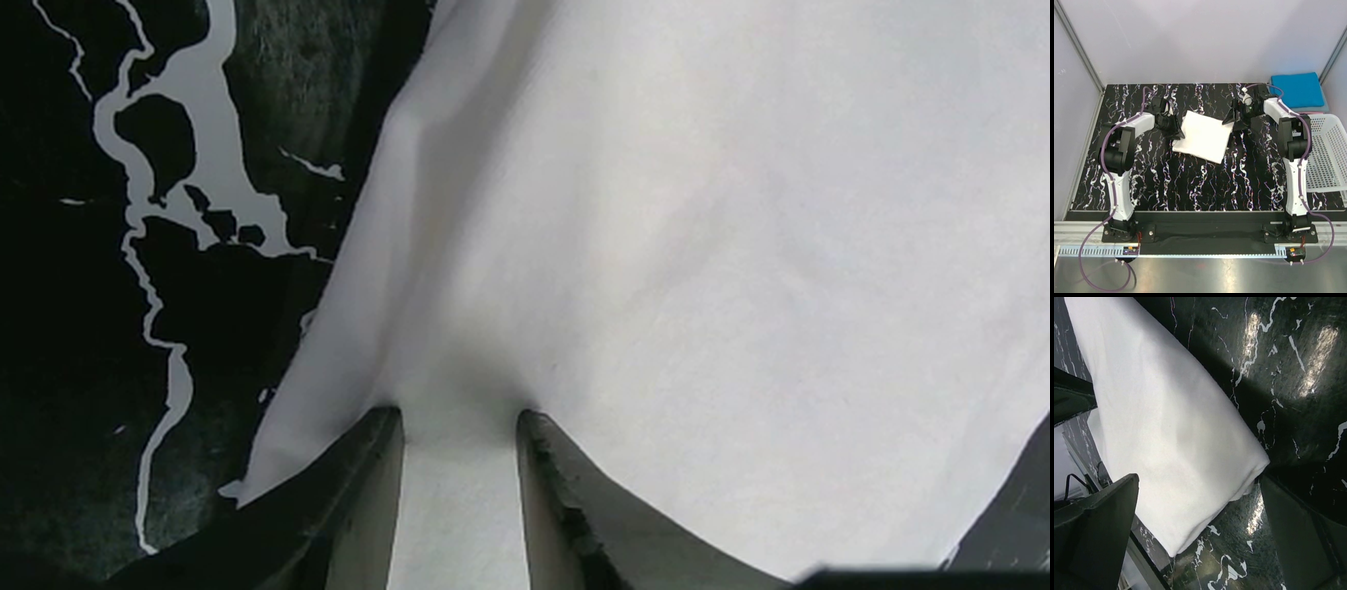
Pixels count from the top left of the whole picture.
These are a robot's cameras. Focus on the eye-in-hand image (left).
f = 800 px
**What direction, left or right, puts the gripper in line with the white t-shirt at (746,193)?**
Right

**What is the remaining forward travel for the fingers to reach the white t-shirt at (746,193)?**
35mm

